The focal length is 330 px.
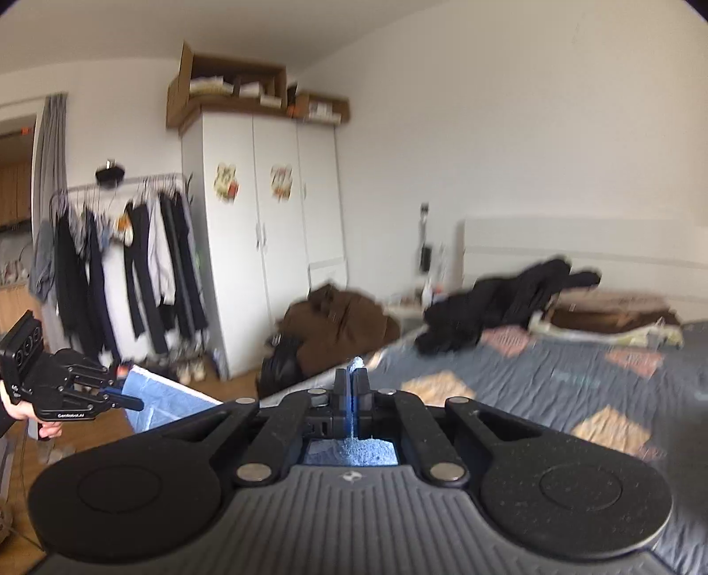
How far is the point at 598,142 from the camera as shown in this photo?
3.910 feet

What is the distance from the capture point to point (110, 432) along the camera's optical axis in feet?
4.698

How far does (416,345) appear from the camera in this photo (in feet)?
4.229

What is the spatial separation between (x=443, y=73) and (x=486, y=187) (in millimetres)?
845

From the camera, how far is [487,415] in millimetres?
80

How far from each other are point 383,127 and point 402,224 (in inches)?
29.57

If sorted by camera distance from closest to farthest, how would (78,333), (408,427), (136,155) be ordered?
1. (408,427)
2. (78,333)
3. (136,155)

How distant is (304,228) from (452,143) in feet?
4.091

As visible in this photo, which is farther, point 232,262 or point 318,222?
point 318,222

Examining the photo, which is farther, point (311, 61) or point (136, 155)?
point (311, 61)

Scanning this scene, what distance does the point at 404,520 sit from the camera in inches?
1.72

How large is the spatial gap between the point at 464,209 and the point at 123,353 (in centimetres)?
252.9

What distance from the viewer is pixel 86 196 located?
4.970ft

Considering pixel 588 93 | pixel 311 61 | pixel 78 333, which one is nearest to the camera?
pixel 588 93

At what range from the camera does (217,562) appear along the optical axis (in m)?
0.033

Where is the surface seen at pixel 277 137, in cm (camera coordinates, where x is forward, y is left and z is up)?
(217.9, 53.8, 118.2)

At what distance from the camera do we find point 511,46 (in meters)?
1.350

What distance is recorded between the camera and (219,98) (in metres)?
1.715

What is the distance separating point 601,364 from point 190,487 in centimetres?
125.2

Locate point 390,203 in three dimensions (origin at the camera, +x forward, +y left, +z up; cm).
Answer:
(232.7, -29.2, 68.8)

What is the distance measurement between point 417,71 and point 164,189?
6.205ft

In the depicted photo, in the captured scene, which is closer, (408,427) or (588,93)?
(408,427)

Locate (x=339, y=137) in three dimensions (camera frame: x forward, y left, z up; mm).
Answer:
(2524, 90, 1342)
